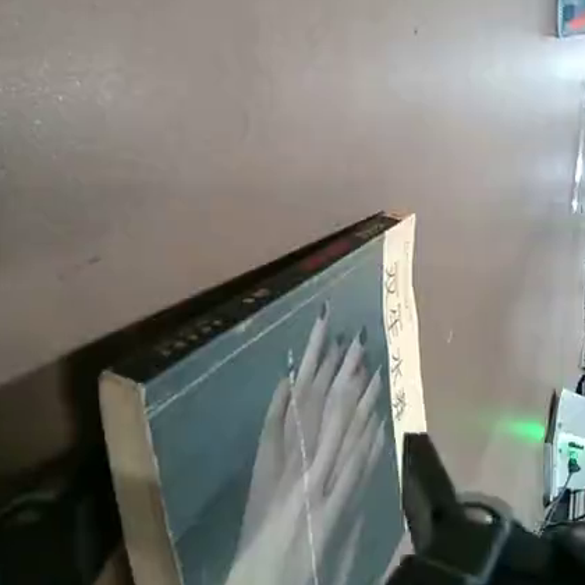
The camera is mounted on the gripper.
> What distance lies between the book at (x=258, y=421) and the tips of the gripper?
approximately 9 mm
